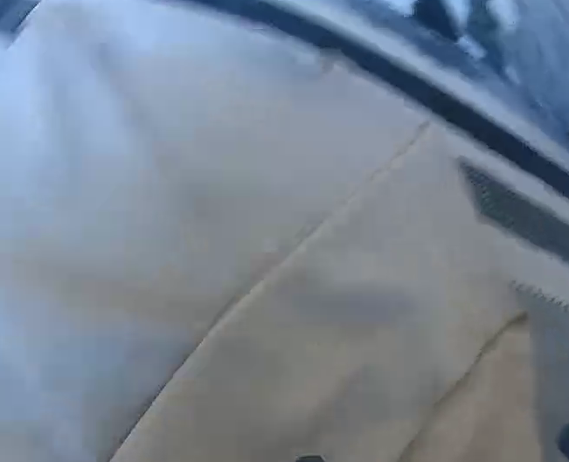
I'd like to know which is nearer the camera: pixel (560, 240) or pixel (419, 224). Reply in plain English.
Closer: pixel (419, 224)
From this vantage point, how far off is pixel (349, 17)? Reply in plain English.
The depth is 0.72 m.
Estimate the true distance between pixel (251, 248) and pixel (524, 224). Reply in plain English.
Roughly 0.40 m.
